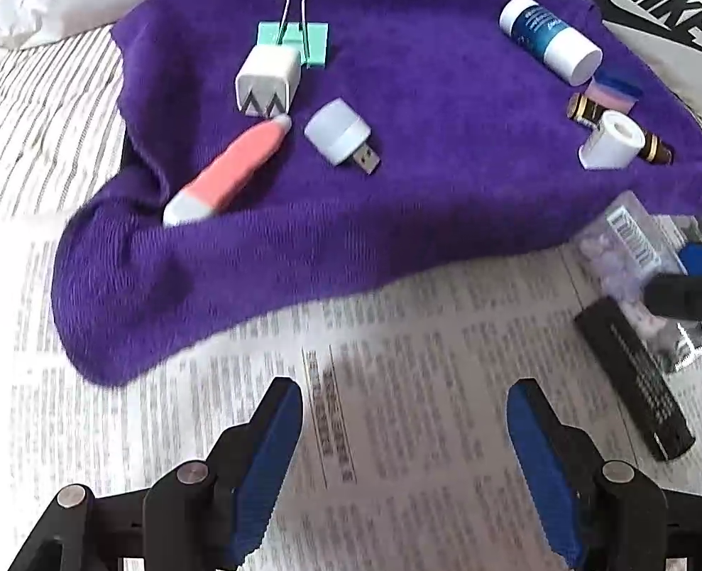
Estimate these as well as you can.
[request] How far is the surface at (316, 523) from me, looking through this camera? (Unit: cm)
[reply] 12.4 centimeters
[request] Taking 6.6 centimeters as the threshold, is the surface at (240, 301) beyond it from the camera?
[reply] yes
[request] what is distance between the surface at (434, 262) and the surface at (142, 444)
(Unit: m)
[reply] 0.129 meters
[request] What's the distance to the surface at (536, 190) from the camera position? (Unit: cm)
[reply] 15.4 centimeters
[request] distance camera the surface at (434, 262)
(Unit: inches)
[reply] 6.7 inches
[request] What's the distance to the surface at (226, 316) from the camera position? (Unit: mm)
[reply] 152 millimeters
